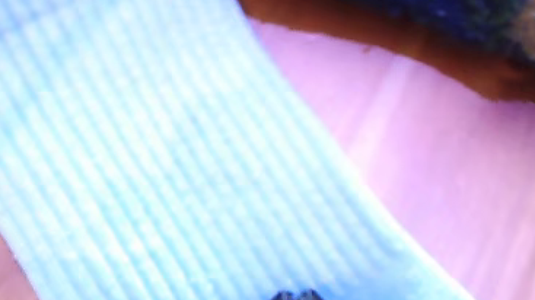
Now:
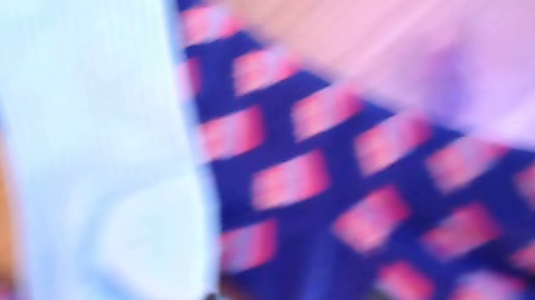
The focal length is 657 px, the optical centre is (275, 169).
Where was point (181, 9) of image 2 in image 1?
out of view
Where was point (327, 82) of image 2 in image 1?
out of view
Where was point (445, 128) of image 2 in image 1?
out of view
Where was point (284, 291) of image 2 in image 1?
out of view
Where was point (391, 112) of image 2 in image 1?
out of view
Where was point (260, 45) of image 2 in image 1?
out of view
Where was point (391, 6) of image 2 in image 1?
out of view
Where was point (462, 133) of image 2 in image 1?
out of view
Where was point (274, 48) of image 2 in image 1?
out of view
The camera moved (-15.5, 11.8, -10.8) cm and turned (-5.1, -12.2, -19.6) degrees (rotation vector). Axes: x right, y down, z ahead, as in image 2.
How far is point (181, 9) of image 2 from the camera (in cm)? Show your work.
In image 1: out of view, so can't triangulate
Estimated depth ≈ 23.5 cm
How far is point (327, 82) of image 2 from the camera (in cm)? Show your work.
In image 1: out of view, so can't triangulate
Estimated depth ≈ 22.9 cm
